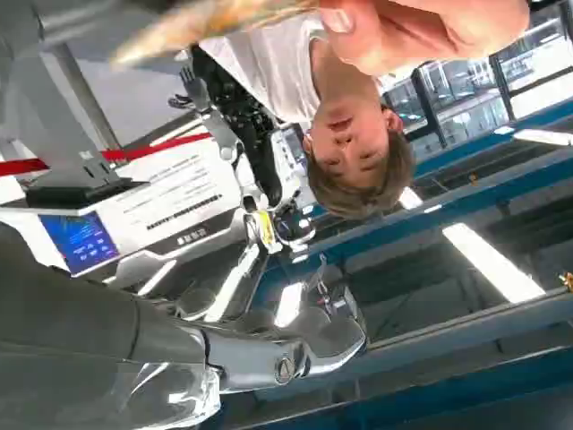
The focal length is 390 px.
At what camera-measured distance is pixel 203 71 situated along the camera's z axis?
1928 millimetres

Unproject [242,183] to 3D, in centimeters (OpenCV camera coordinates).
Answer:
(-22.6, -15.9, 193.5)

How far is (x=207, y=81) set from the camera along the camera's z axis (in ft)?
6.337

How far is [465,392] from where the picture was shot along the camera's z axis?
7.168 ft

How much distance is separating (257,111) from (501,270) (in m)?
1.968

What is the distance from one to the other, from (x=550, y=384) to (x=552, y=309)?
1.486ft

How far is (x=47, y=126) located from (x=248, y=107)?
1.012 meters

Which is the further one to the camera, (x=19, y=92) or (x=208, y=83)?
(x=208, y=83)

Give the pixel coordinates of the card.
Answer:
(202, 21)

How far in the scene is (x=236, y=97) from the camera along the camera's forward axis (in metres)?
1.951

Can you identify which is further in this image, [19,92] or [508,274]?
[508,274]

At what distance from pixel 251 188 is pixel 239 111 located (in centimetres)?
41.1

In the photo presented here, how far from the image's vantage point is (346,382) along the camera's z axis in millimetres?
2592

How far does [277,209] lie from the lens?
217.1 cm

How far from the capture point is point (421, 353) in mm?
2496

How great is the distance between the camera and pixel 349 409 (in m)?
2.312

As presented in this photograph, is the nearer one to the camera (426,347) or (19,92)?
(19,92)

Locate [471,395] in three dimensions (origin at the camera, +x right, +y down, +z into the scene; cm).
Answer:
(101.3, 99.6, 218.3)
